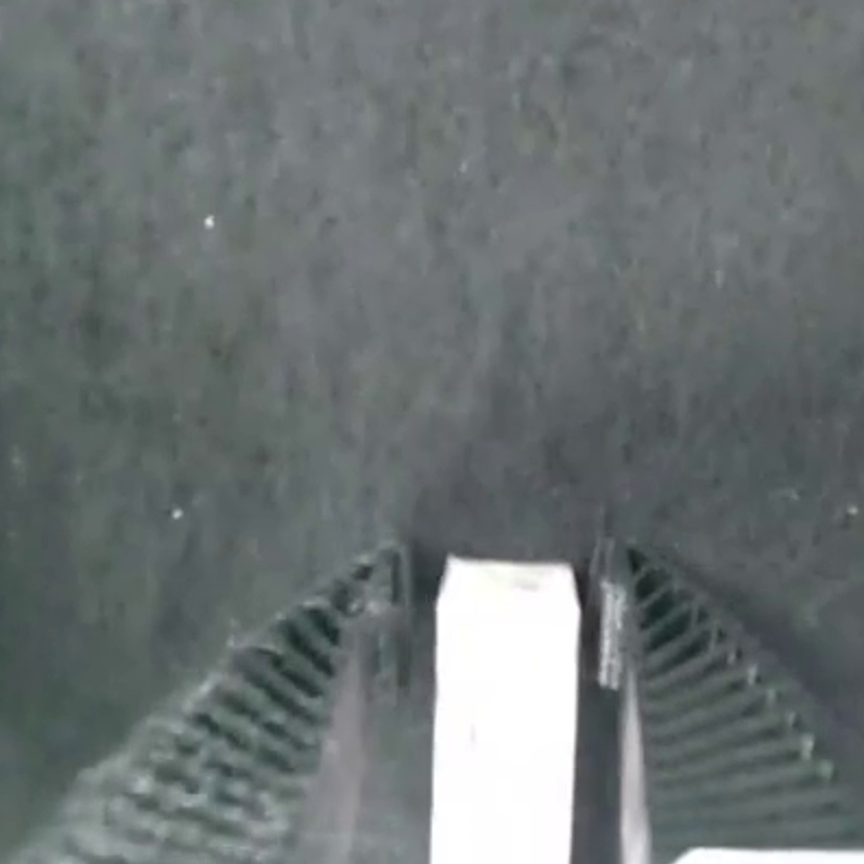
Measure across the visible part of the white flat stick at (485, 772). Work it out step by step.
Real size ≈ 1.7 cm
Opposite edges: (433, 771), (575, 775)
Size in the image = √((575 − 433)² + (775 − 771)²) = 142 px
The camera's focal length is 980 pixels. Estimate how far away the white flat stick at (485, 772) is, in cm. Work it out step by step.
Depth = focal length × real size ÷ size in the image = 980 × 1.7 ÷ 142 = 11.7 cm
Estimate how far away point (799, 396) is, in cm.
12.4
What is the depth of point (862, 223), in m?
0.118
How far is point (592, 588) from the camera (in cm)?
13.2
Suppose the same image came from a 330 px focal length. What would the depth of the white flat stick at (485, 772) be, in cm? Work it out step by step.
Depth = focal length × real size ÷ size in the image = 330 × 1.7 ÷ 142 = 4.0 cm
